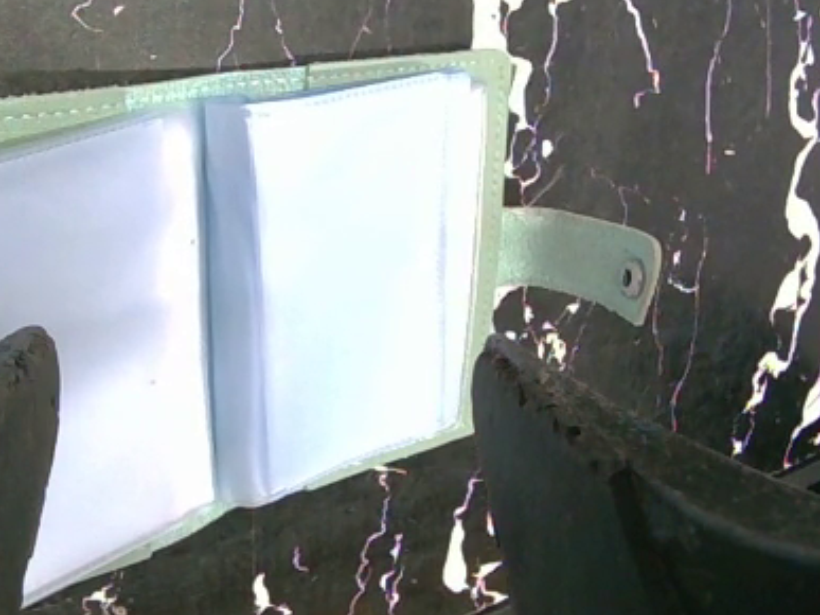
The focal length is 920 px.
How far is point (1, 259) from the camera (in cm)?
15.7
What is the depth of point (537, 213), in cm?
24.5
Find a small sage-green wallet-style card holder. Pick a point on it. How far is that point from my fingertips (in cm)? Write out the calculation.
Where the fingertips would meet: pixel (261, 351), depth ≈ 14.9 cm
Small sage-green wallet-style card holder: pixel (251, 234), depth ≈ 19.3 cm
Ahead = object depth - fingertip depth = 19.3 - 14.9 = 4.4 cm
Right of the fingertips ≈ -0.3 cm
Down from the fingertips ≈ -1.9 cm
Total distance = √(ahead² + right² + down²) = √(4.4² + (-0.3)² + (-1.9)²) = 4.8 cm
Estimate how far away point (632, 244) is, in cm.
21.9
